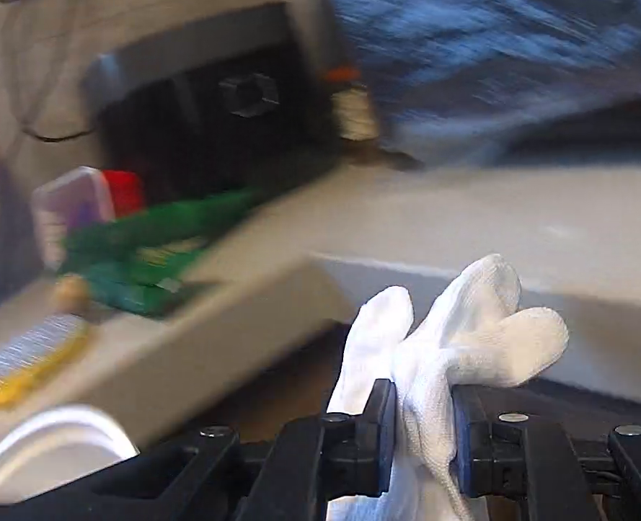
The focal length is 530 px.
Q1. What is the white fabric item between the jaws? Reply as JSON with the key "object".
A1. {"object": "glove"}

Q2. Looking at this photo, what's the depth of point (202, 91) in centimetres?
A2. 53.7 centimeters

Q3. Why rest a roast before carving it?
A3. Resting helps the meat keep its juices when it is cut.

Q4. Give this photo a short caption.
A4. Gripper holding a white glove

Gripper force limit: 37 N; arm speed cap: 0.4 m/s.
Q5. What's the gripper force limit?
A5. 37 N

Q6. Which has the larger depth value, point (127, 394) or the black appliance at (203, 100)?
A6. the black appliance at (203, 100)

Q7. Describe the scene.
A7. A black gripper holds a white fabric glove above a pale countertop. Behind it, blurred by motion, are a black appliance, a crumpled green package and other small items. The rim of a white round container shows at the lower left.

Q8. What's the as-the-crow-flies distance from the black appliance at (203, 100) to point (599, 131) in centimetres?
A8. 38.2 centimeters

